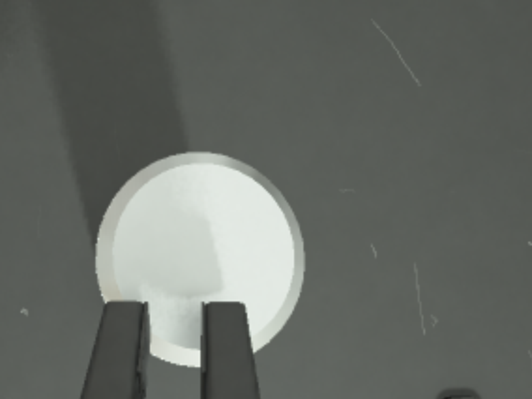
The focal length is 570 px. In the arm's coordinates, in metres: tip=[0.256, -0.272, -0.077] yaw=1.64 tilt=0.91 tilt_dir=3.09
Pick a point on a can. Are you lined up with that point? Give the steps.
Can: pixel (201, 250)
Spot straight below the gripper: (171, 317)
Offset right in the picture: about 0.007 m
Offset up in the picture: about 0.016 m
Picture right, in the arm's axes = (cos(yaw), sin(yaw)) = (cos(1.64), sin(1.64)) = (-0.069, 0.998)
Picture up, in the arm's axes = (-sin(yaw), cos(yaw)) = (-0.998, -0.069)
Move = offset right * picture right + offset up * picture up = 0.007 * (-0.069, 0.998) + 0.016 * (-0.998, -0.069) = (-0.016, 0.006) m
Target = tip + move = (0.256, -0.272) + (-0.016, 0.006) = (0.240, -0.266) m
Length of the move = sqrt((-0.016)^2 + 0.006^2) = 0.017 m
Lined up (within 0.02 m)? 0.017 < 0.02, so yes
